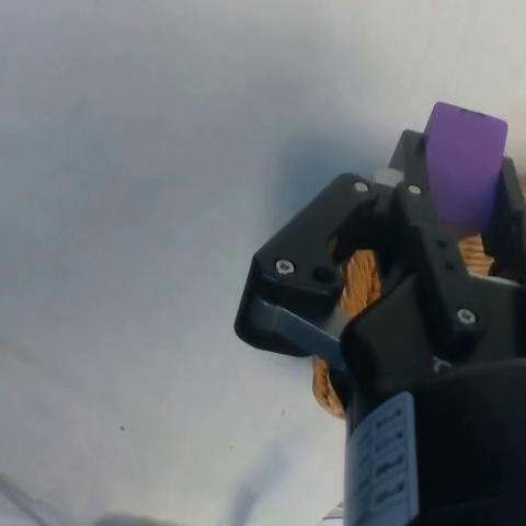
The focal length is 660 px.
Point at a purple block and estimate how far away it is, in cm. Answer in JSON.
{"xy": [465, 162], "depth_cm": 21.3}
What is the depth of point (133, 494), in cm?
60.7
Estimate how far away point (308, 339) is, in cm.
15.1
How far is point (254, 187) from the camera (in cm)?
39.8
